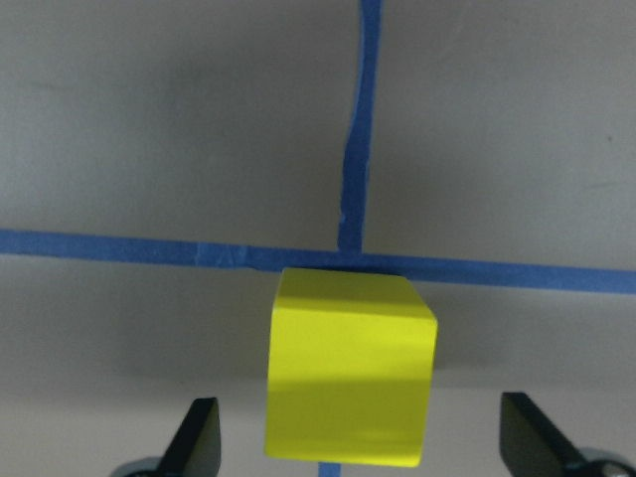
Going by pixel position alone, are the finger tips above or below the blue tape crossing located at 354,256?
Below
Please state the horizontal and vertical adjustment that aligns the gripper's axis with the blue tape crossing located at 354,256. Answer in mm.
right: 1 / up: 48
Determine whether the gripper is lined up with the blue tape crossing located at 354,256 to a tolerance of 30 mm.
No
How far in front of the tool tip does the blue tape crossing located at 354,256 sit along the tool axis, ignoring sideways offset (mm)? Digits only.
32
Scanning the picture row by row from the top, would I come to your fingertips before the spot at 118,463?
Yes
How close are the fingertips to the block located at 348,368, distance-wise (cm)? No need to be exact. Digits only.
3
